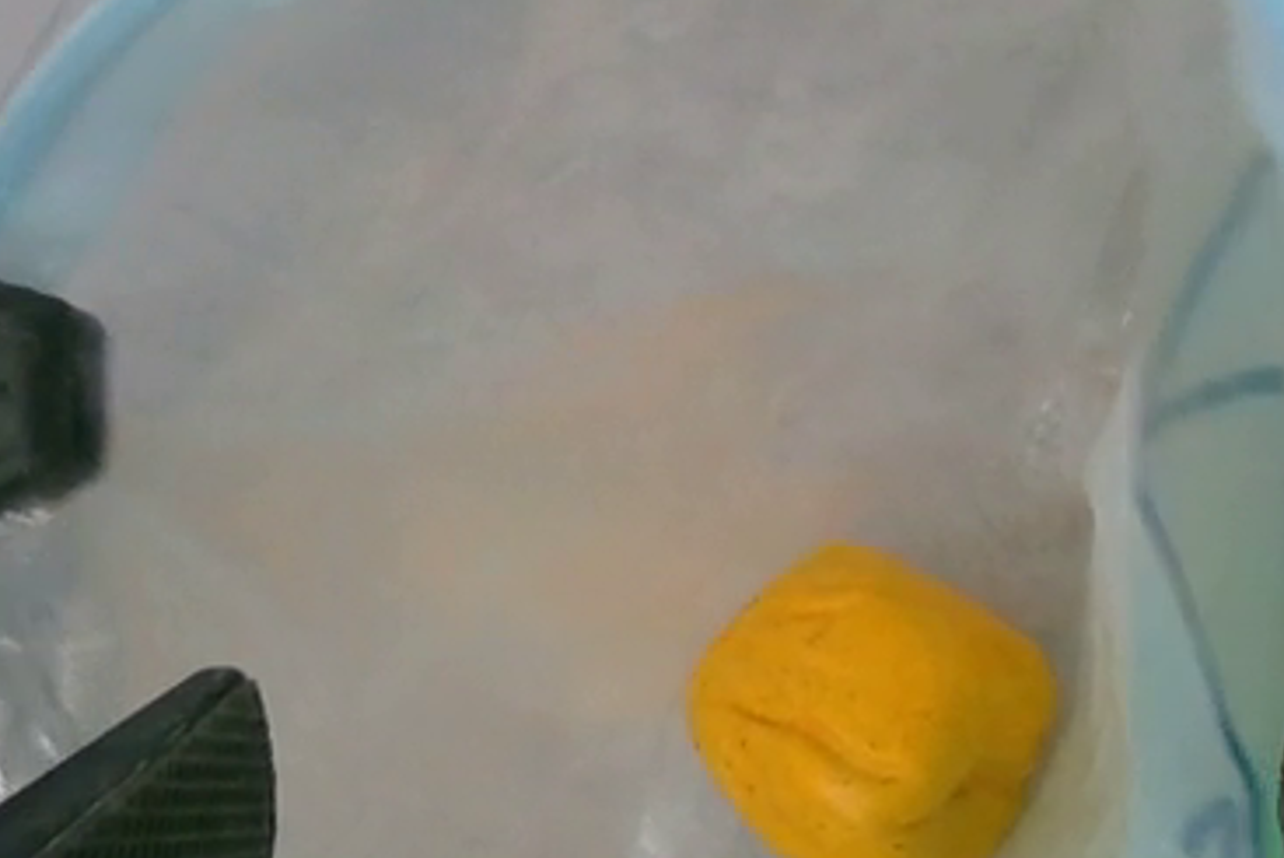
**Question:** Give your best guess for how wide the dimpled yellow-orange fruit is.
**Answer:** 7.6 cm

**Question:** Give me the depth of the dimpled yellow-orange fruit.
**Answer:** 28.4 cm

